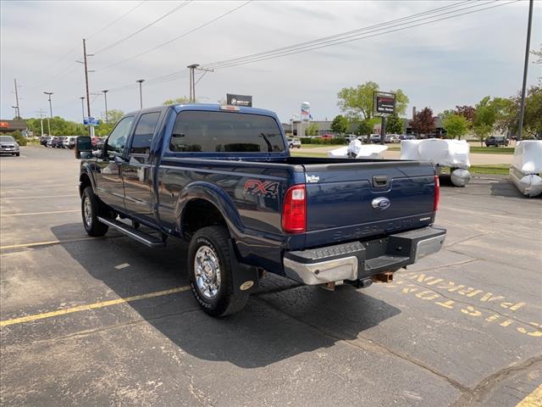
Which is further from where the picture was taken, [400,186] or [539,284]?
[539,284]

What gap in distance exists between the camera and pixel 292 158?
6.03 m

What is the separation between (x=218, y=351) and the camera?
3482 mm

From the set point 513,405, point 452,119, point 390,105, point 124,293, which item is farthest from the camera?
point 452,119

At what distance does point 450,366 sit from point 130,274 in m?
3.88

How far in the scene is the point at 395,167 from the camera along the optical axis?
3838 mm

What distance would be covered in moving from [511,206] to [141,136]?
1019cm

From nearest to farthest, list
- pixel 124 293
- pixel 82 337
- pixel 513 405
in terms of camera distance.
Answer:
pixel 513 405, pixel 82 337, pixel 124 293

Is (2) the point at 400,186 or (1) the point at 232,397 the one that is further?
(2) the point at 400,186

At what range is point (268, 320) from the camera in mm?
4090

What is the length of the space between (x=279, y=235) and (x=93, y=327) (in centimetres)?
204

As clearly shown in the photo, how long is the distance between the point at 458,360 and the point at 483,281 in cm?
222

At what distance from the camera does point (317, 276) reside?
123 inches

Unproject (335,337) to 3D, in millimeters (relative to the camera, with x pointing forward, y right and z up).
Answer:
(3736, 571, -1184)

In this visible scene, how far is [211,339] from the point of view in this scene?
12.1 feet

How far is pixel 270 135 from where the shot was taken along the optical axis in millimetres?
5750

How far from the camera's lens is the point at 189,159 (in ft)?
14.2

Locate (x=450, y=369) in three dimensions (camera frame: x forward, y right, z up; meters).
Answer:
(3.23, 1.36, -1.26)

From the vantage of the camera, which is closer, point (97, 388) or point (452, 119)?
point (97, 388)

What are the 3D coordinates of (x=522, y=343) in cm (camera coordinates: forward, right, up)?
(364, 216, -120)

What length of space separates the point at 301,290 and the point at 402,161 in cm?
189

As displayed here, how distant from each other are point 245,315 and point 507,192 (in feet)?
42.9

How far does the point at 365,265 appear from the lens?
3.47 m
